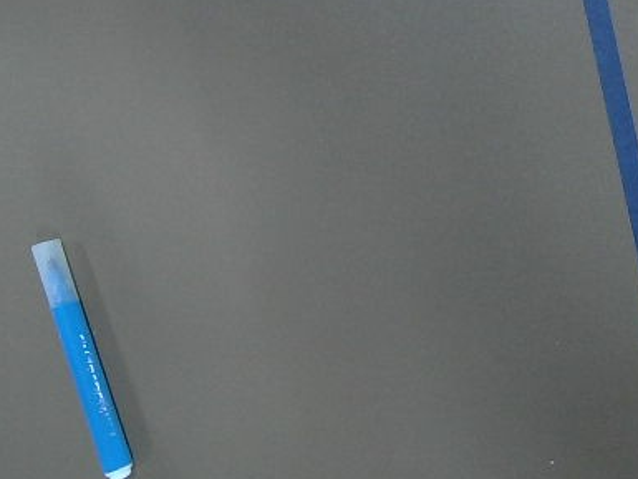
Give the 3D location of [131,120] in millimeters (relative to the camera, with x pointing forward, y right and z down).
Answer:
(408, -99, -64)

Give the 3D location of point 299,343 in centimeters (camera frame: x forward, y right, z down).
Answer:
(38.9, -1.0, 5.3)

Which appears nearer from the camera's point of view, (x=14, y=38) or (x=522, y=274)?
(x=522, y=274)

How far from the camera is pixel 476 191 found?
0.357 meters

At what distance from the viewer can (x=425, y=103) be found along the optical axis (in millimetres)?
361

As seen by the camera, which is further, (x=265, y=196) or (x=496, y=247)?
(x=265, y=196)

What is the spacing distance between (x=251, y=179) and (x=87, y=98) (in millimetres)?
104

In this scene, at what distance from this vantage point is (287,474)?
0.396 m

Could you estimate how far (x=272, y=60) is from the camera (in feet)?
1.254

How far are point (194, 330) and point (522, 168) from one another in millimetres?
187

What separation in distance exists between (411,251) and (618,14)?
14.2cm

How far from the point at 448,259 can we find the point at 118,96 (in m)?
0.195

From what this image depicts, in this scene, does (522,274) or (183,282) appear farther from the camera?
(183,282)

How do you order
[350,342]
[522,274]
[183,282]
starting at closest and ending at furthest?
1. [522,274]
2. [350,342]
3. [183,282]

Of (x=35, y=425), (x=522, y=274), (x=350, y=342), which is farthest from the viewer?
(x=35, y=425)

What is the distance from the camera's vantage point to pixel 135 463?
1.383ft

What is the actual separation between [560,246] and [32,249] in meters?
0.275

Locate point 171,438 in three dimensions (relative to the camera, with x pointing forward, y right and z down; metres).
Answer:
(0.414, -0.079, 0.106)

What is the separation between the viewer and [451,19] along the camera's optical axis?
0.355m

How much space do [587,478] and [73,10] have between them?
352 millimetres

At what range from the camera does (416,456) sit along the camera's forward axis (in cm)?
37.5

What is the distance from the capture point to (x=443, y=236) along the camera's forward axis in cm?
36.3

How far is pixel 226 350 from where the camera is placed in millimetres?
401
